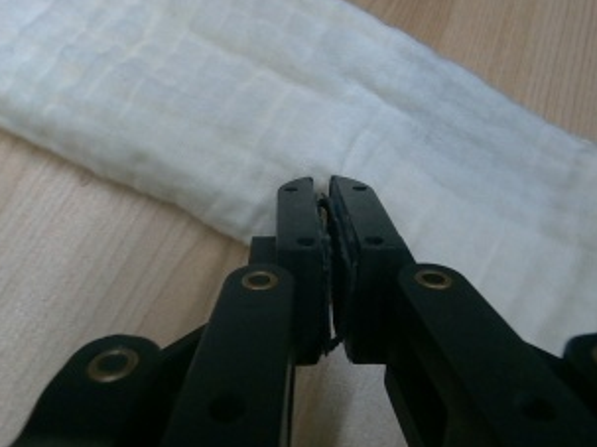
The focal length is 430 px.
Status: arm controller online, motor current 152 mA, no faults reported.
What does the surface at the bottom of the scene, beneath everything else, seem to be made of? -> It seems to be made of light-coloured wood or a wood-look material.
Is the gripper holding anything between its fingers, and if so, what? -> Nothing; its fingers look closed and empty.
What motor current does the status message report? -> The reported motor current is 152 mA.
What's the z-distance of the spot at (58, 77) from the camera (cm)? -> It's roughly 11.5 centimetres from the lens.
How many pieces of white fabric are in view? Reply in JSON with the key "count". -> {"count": 1}
By how much does the camera's distance to the spot at (292, 95) exceed its distance to the spot at (266, 276) (cm)? -> 3.7 centimetres more distance.
What is the direct line distance between the cloth at pixel (318, 103) and the spot at (58, 77) (cm)? -> Looks like 7.2 centimetres.
